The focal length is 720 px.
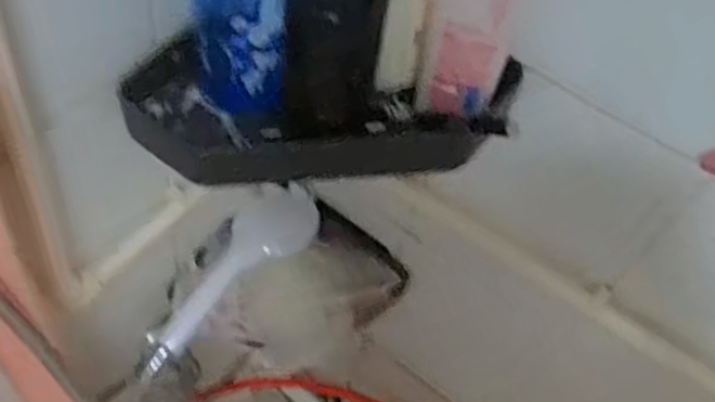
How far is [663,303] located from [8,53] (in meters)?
0.577

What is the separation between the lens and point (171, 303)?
0.842 m

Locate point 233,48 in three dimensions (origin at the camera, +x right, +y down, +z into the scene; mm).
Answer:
(-94, -115, 528)

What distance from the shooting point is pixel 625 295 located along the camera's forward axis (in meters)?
0.700

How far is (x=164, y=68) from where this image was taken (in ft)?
1.908

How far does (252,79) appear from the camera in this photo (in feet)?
1.819

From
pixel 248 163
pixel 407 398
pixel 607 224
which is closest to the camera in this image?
pixel 248 163

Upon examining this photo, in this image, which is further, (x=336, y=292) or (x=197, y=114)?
(x=336, y=292)

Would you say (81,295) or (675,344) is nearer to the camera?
(81,295)

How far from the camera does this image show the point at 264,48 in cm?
52.9

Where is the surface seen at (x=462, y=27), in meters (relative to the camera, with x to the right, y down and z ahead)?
(0.071, -0.121, 0.503)

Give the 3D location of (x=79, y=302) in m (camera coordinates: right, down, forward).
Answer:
(-0.245, 0.089, 0.622)

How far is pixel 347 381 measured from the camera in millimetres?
1198

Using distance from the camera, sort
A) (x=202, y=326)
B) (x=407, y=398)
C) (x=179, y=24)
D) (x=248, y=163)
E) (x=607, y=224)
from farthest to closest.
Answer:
(x=407, y=398)
(x=202, y=326)
(x=607, y=224)
(x=248, y=163)
(x=179, y=24)

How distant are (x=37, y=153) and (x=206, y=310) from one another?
0.387 metres

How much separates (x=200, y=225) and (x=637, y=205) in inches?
18.39

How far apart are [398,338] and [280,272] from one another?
1.019 ft

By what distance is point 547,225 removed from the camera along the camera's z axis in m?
0.718

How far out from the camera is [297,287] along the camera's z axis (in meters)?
0.846

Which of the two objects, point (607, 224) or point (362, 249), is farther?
point (362, 249)

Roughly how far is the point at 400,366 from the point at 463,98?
2.090 feet

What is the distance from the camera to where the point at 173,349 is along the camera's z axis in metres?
0.816

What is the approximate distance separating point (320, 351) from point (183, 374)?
0.175 metres
